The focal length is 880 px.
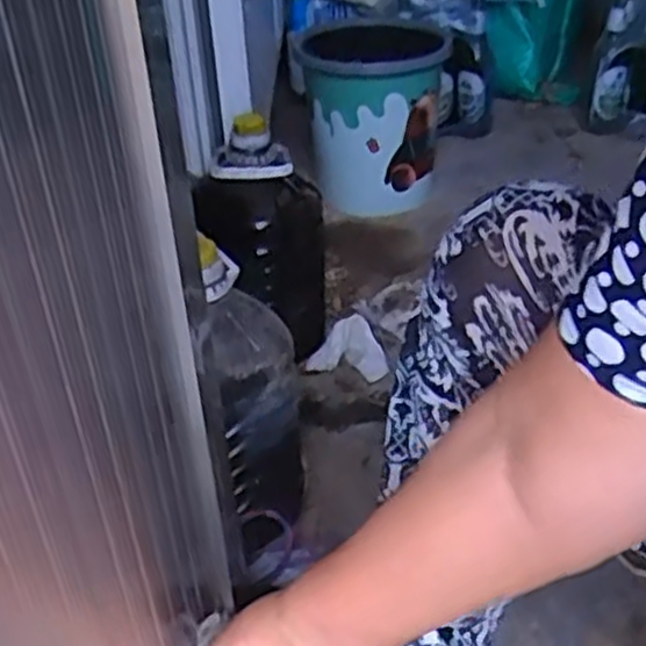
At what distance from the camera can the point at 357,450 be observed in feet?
3.347

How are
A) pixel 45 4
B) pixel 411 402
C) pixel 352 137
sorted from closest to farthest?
pixel 45 4, pixel 411 402, pixel 352 137

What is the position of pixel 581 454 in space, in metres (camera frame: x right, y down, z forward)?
(0.110, 0.056, 0.372)

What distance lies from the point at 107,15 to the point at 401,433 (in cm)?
32.5

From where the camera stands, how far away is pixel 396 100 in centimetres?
137.3

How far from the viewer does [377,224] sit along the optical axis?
148.3 cm

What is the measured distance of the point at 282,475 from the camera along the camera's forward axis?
2.883 ft

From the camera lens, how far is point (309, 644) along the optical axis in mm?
520

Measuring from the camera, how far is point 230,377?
784 millimetres

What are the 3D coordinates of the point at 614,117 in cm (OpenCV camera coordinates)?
(56.1, -39.5, 169.0)

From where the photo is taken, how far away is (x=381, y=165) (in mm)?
1432

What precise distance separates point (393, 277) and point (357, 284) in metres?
0.060

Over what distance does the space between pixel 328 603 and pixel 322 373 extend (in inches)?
25.06

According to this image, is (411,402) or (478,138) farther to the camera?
(478,138)

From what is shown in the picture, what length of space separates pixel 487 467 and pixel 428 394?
0.138 meters

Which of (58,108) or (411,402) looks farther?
(411,402)

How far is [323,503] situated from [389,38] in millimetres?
900

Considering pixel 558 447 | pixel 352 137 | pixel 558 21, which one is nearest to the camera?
pixel 558 447

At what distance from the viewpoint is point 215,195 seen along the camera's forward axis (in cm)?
99.3

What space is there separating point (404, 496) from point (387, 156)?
1.019 m

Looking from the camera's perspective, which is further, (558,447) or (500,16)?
(500,16)

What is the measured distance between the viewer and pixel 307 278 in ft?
3.631

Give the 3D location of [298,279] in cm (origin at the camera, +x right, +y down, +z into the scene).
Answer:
(-3.1, -5.4, 109.5)
